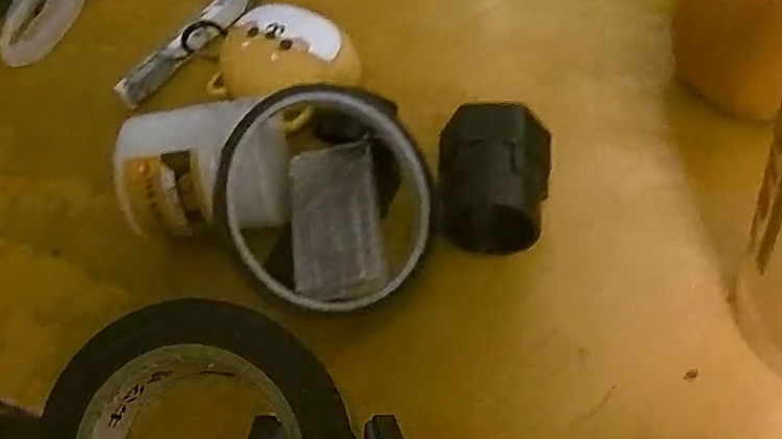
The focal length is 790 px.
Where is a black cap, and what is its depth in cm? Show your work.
Pixel: (492, 176)
Edges: (494, 103), (494, 255)
Apparent size = 255 - 103 = 152 px
Real size ~ 6.0 cm
Depth = focal length * real size / apparent size = 790 * 6.0 / 152 = 31.2 cm
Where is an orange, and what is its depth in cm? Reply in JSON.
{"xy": [735, 30], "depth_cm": 28.6}
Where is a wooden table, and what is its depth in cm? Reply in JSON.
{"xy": [544, 335], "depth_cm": 28.6}
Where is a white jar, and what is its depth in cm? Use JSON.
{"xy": [167, 176], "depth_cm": 30.8}
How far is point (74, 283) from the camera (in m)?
0.352
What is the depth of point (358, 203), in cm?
30.8
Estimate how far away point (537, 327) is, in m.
0.289
